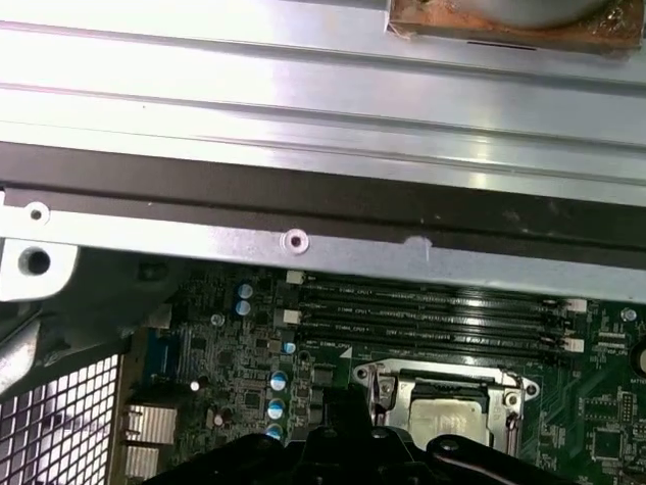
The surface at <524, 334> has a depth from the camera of 0.22 metres.
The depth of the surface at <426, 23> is 0.25 metres.
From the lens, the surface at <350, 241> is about 0.08 metres away.
